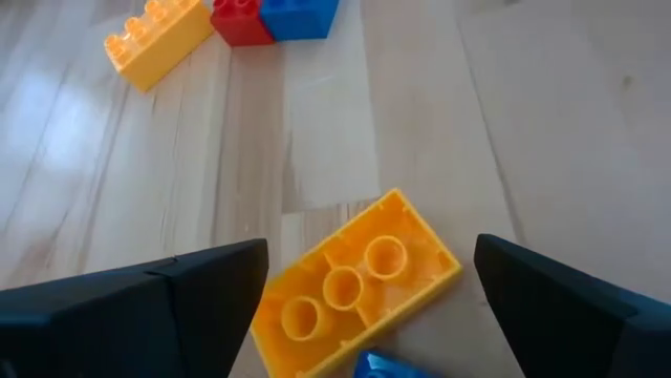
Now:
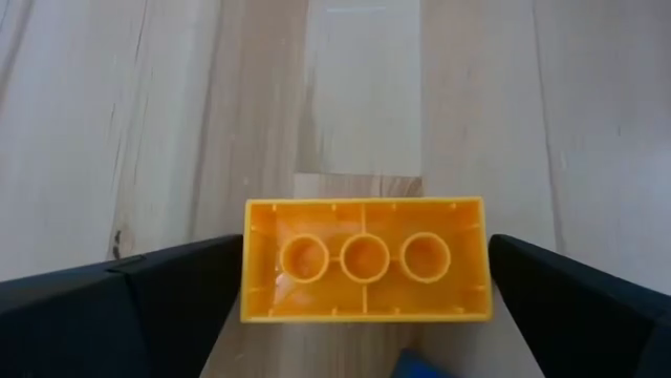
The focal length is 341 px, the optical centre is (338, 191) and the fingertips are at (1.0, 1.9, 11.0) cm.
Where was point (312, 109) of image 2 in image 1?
[292, 161]
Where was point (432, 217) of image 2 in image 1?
[379, 224]
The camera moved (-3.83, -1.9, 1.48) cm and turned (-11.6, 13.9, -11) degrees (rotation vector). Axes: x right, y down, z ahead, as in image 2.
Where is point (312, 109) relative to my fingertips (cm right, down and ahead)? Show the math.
Same point in image 1: (292, 161)
Lens distortion: small
With the camera's turn undone = (292, 161) rotated by (11.6, -13.9, 11) degrees = (214, 67)
Shift in x = 214 - 312 = -98 px
Pixels from centre = 214 - 338 = -124 px
Depth = (focal length * move right - pixels from centre * move ahead) / shift = (341 * (-3.83) - (-124) * 1.48) / (-98) = (-1306.03 - (-183.52)) / (-98) = -1122.51 / (-98) = 11.5 cm
Right of the camera = (x - centre x) * depth / focal length = (312 - 338) * 11.5 / 341 = -0.9 cm
Down from the camera = (y - centre y) * depth / focal length = (109 - 191) * 11.5 / 341 = -2.8 cm
Offset = (right, down, depth) - fingertips = (-0.9, -2.8, 11.5) - (1.0, 1.9, 11.0) = (-1.9, -4.7, 0.5) cm
Is that point where the fingertips would close? no
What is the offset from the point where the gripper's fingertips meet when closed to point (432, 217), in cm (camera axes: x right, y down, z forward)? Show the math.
Same point in image 1: (379, 224)
Lens distortion: small
With the camera's turn undone = (379, 224) rotated by (11.6, -13.9, 11) degrees = (296, 154)
Shift in x = 296 - 432 = -136 px
Pixels from centre = 296 - 338 = -42 px
Depth = (focal length * move right - pixels from centre * move ahead) / shift = (341 * (-3.83) - (-42) * 1.48) / (-136) = (-1306.03 - (-62.16)) / (-136) = -1243.87 / (-136) = 9.1 cm
Right of the camera = (x - centre x) * depth / focal length = (432 - 338) * 9.1 / 341 = 2.5 cm
Down from the camera = (y - centre y) * depth / focal length = (217 - 191) * 9.1 / 341 = 0.7 cm
Offset = (right, down, depth) - fingertips = (2.5, 0.7, 9.1) - (1.0, 1.9, 11.0) = (1.5, -1.2, -1.9) cm
Is that point where the fingertips would close? maybe
